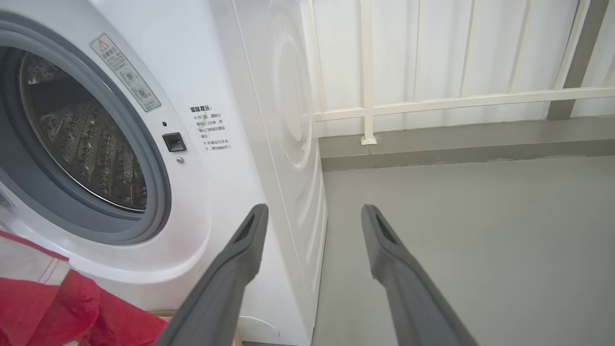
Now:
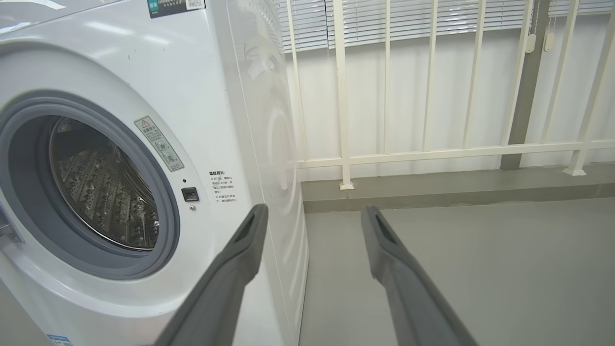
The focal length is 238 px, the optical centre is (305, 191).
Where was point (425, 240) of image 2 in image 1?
[458, 199]
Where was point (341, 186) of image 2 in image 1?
[362, 141]
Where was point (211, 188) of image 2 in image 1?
[196, 131]
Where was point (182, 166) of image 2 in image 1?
[159, 104]
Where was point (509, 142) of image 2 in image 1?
[564, 85]
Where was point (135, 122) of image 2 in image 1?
[91, 44]
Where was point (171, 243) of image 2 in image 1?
[164, 205]
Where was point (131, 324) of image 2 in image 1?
[137, 290]
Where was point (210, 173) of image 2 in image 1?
[192, 109]
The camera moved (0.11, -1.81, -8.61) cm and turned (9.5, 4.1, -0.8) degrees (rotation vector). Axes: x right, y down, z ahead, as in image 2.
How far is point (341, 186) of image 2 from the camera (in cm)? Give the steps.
Same point in image 1: (362, 141)
Lens distortion: small
With the camera's turn undone = (362, 141) rotated by (-9.5, -4.1, 0.8) degrees = (344, 182)
Parallax in y = 182 - 186 = -4 px, too small to triangulate
Depth: about 129.8 cm
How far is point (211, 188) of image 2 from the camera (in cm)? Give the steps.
Same point in image 1: (196, 131)
Lens distortion: small
With the camera's turn undone = (196, 131) rotated by (-9.5, -4.1, 0.8) degrees = (179, 169)
Parallax in x = 179 - 211 = -32 px
Pixels from centre = 179 - 305 = -126 px
Depth = (focal length * move right - pixels from centre * move ahead) / parallax = (238 * 0.11 - (-126) * (-8.61)) / (-32) = (26.18 - 1084.86) / (-32) = -1058.68 / (-32) = 33.1 cm
